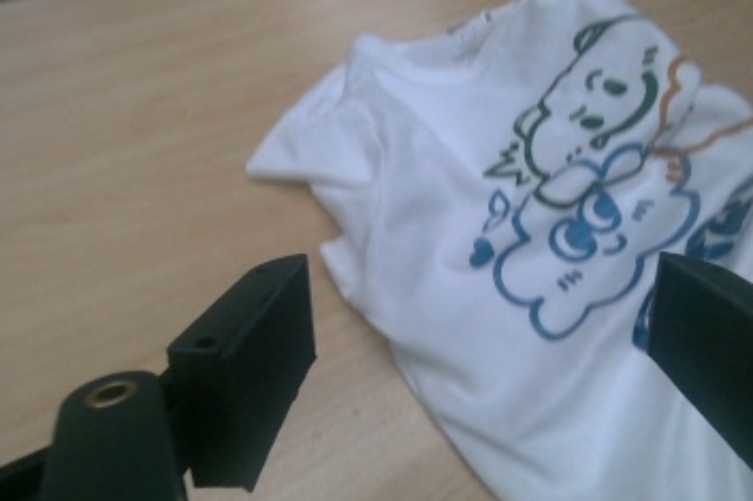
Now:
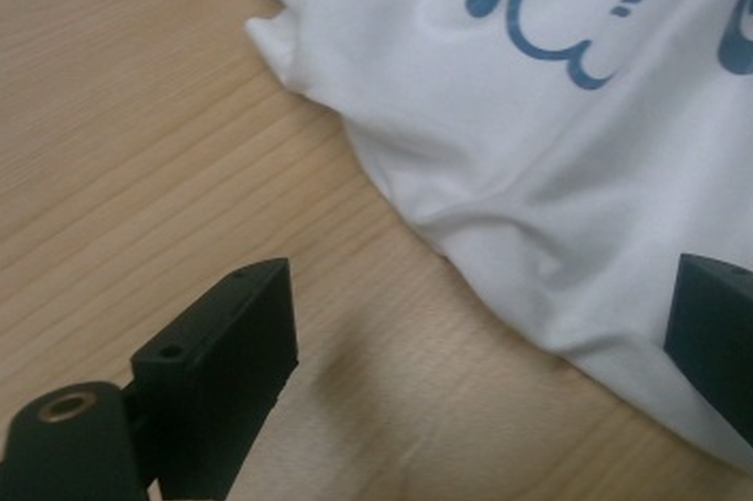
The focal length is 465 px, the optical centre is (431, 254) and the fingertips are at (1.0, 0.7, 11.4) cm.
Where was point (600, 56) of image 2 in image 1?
[549, 312]
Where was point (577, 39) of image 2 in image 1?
[534, 294]
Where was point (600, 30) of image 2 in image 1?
[550, 295]
